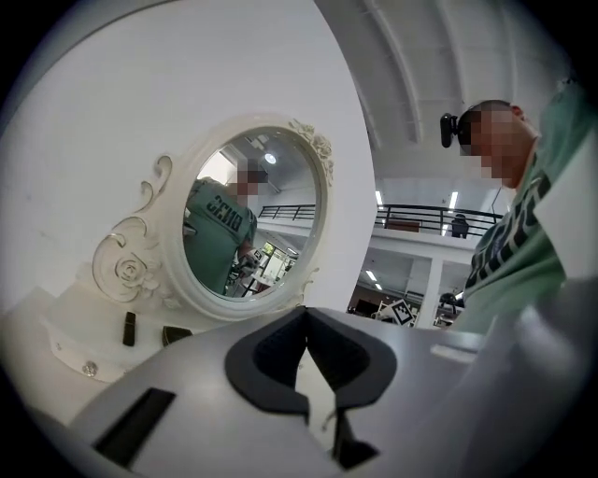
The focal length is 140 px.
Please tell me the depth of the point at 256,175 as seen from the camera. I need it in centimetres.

Maybe 40.1 centimetres.

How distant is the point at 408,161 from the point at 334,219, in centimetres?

Just about 504.2 centimetres.

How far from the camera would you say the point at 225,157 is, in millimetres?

Approximately 306 millimetres.

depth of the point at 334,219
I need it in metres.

Looks like 0.670 metres.

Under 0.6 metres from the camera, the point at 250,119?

Yes.

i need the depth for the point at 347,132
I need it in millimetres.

Around 704 millimetres.

